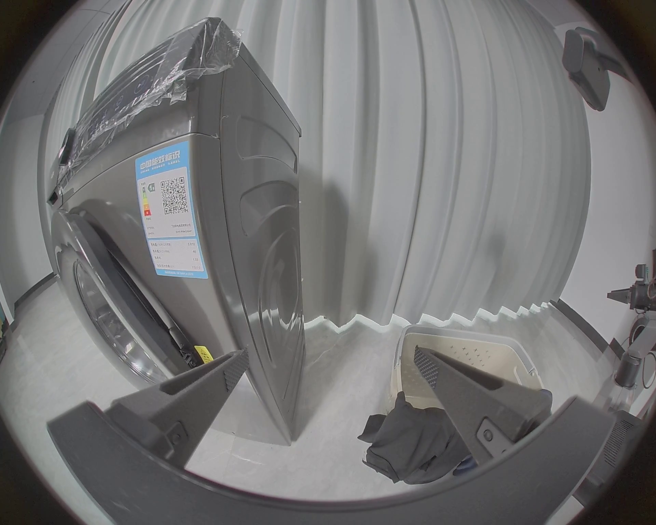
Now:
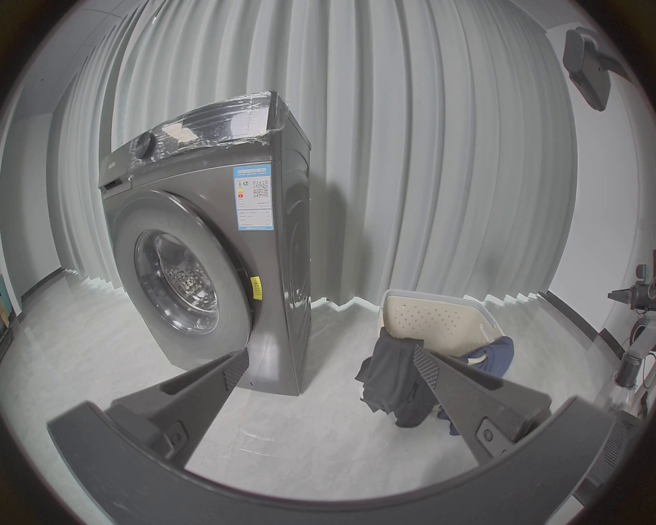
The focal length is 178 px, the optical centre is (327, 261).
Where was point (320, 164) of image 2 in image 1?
[315, 158]
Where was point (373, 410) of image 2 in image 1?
[379, 472]
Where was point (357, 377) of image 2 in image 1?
[361, 437]
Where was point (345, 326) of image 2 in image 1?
[346, 353]
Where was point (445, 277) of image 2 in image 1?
[459, 291]
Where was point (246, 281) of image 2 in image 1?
[190, 348]
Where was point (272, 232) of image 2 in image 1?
[207, 283]
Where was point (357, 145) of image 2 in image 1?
[361, 133]
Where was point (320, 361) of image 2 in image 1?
[316, 399]
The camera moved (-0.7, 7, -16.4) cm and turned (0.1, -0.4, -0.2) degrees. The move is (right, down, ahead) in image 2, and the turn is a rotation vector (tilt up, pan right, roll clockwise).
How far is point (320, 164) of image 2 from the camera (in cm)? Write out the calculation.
Match in image 1: (315, 158)
Lens distortion: too large to triangulate
Depth ≈ 77.7 cm
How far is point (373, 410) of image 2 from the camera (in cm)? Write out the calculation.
Match in image 1: (379, 472)
Lens distortion: too large to triangulate
Depth ≈ 42.9 cm
